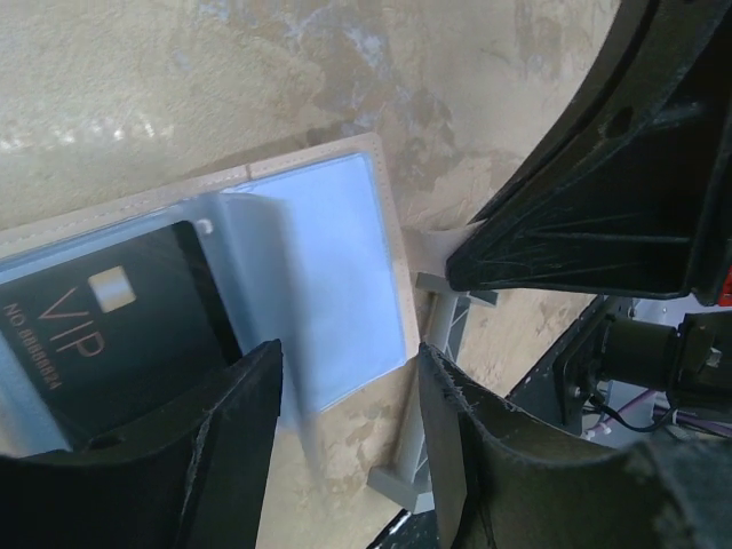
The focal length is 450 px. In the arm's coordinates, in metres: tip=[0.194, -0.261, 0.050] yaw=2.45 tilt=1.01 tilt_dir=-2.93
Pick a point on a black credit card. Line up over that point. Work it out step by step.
Black credit card: pixel (112, 331)
Spot straight below the gripper: (309, 340)
Error right in the image ≈ -0.061 m
Error up in the image ≈ 0.011 m
Image right, in the arm's axes = (cos(yaw), sin(yaw)) = (cos(2.45), sin(2.45)) = (-0.770, 0.638)
Image up, in the arm's axes = (-sin(yaw), cos(yaw)) = (-0.638, -0.770)
Move = error right · image right + error up · image up = -0.061 · (-0.770, 0.638) + 0.011 · (-0.638, -0.770) = (0.040, -0.047) m
Goal = tip + move = (0.194, -0.261) + (0.040, -0.047) = (0.234, -0.308) m
Length of the move = √(0.040² + (-0.047)²) = 0.062 m
Lined up already (within 0.02 m)? 0.062 ≥ 0.02, so no
